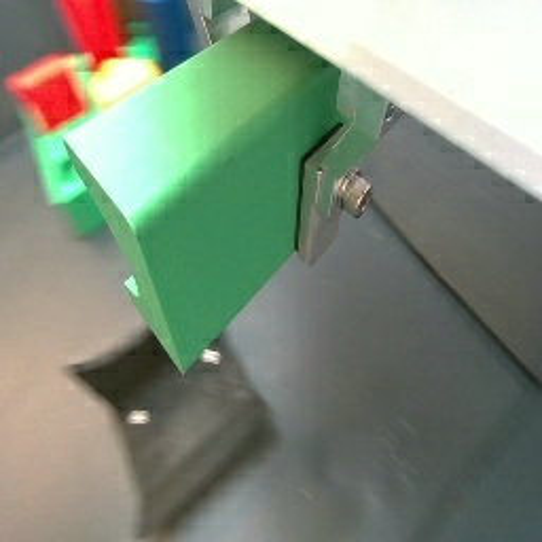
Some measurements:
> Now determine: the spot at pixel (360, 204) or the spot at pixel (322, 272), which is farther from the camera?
The spot at pixel (322, 272).
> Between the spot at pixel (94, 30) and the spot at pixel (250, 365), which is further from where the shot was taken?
The spot at pixel (94, 30).
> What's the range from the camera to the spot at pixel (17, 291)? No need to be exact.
Around 39 cm.
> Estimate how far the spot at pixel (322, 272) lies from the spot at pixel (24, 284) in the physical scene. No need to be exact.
Around 35 cm.
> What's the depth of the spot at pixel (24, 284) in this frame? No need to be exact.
Around 39 cm.
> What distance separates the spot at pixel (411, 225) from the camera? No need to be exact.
Around 36 cm.
